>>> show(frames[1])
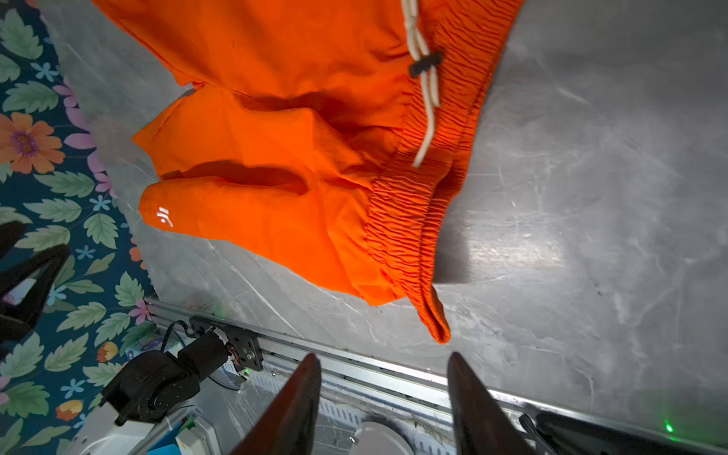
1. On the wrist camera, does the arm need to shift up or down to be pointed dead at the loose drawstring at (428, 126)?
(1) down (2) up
(2)
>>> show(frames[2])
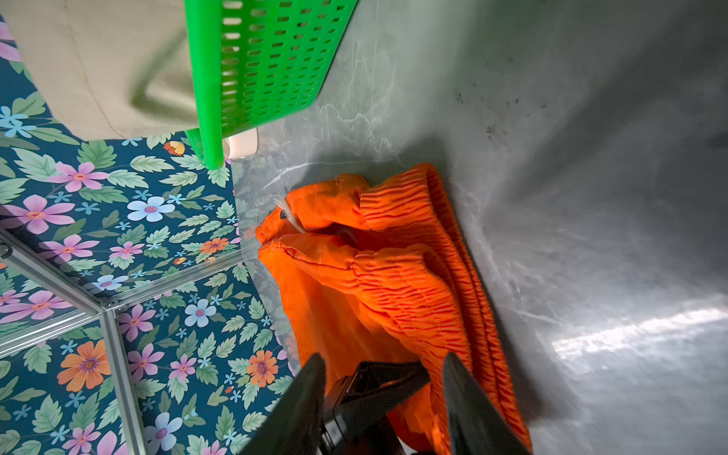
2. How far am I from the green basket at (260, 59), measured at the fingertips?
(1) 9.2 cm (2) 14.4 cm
(2)
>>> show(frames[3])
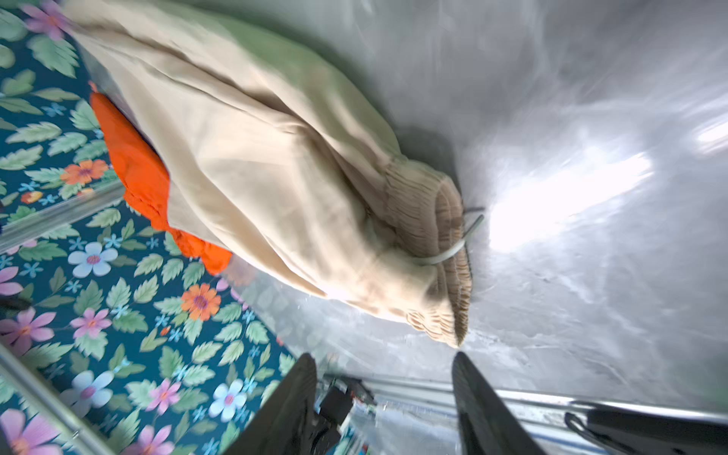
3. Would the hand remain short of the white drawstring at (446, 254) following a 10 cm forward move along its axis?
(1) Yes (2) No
(2)
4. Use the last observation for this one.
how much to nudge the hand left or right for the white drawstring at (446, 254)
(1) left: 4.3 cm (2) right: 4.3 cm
(2)
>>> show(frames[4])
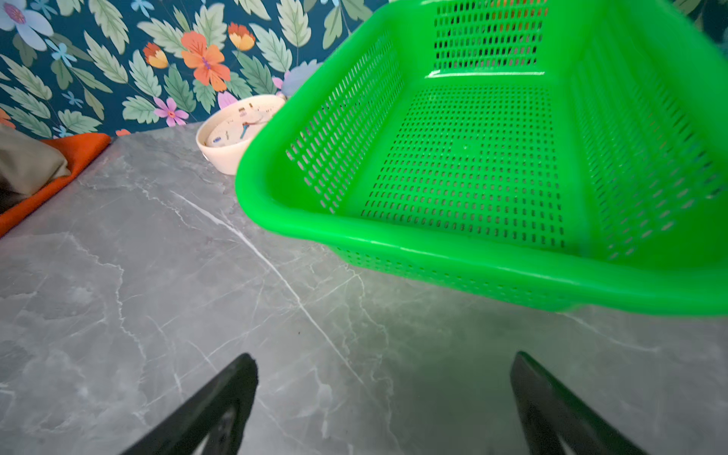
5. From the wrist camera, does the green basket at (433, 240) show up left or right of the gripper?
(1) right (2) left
(1)
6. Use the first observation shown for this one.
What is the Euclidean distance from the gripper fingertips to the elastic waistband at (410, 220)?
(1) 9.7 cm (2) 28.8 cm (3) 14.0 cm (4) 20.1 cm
(1)
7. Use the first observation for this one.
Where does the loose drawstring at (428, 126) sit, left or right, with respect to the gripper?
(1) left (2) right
(2)
